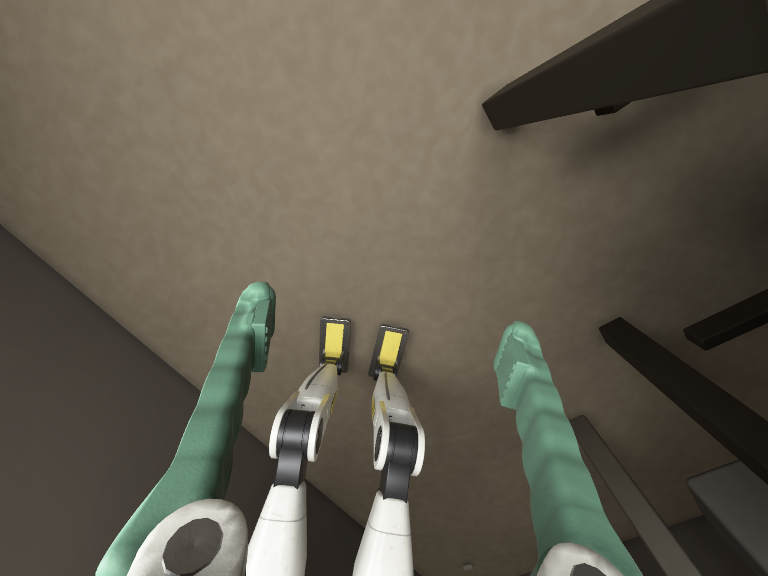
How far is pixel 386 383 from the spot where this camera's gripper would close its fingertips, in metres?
0.747

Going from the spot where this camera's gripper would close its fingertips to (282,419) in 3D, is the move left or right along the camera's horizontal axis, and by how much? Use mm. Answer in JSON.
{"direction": "left", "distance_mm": 201}

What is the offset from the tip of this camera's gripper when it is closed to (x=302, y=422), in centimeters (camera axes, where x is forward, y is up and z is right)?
(43.0, -24.1, -16.2)

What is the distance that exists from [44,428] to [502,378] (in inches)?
47.14

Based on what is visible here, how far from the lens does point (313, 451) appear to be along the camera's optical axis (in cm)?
58.7

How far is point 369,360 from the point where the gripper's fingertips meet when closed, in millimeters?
1019

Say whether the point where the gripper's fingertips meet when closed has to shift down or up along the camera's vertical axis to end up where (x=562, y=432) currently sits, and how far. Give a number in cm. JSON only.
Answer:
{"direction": "down", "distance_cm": 2.6}

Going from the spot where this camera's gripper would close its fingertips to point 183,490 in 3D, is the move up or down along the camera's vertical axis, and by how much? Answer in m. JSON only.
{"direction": "down", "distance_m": 0.022}

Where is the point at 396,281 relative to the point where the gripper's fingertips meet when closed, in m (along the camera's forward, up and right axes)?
(0.858, 0.044, 0.039)

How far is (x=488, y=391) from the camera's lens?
121.1cm

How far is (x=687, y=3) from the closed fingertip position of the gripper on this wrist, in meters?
0.366

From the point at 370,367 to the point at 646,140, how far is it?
3.551 feet

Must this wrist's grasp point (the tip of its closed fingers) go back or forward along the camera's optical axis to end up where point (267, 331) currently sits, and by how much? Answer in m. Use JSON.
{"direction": "back", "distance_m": 0.040}

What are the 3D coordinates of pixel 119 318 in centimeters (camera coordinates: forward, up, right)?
(110.8, -10.9, -94.5)

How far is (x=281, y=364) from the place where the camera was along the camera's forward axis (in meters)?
1.177

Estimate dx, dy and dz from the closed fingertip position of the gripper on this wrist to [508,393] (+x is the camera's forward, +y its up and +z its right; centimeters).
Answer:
(-3.2, -2.7, 5.5)

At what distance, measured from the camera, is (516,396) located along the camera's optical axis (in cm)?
14.1

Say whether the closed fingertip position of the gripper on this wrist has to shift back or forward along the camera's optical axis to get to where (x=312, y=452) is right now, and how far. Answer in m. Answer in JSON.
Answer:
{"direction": "forward", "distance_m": 0.412}

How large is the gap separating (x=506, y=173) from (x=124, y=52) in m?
1.058

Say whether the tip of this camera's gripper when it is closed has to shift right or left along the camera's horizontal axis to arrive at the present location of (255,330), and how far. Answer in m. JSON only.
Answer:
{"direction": "left", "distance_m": 0.058}
